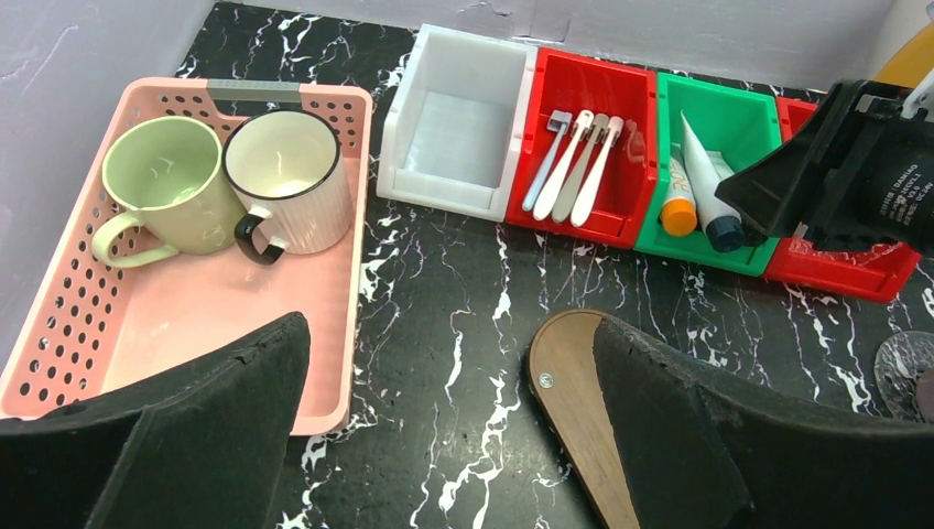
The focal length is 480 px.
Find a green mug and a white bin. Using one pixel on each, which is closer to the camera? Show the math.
Green mug: at (163, 176), depth ≈ 39.7 cm
White bin: at (455, 121), depth ≈ 51.7 cm
Comparison: 39.7 < 51.7
Answer: green mug
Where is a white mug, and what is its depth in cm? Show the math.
Location: (283, 160)
Edges: (273, 112), (299, 254)
Span in the image = √((299 - 273)² + (254 - 112)²) = 144 px
Real span ≈ 11.7 cm
Distance = focal length · real span / span in the image = 480 · 11.7 / 144 = 39.0 cm
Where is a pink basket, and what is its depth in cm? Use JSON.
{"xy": [121, 324], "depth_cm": 38.3}
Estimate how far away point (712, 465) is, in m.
0.080
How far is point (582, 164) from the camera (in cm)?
45.7
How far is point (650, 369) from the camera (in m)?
0.106
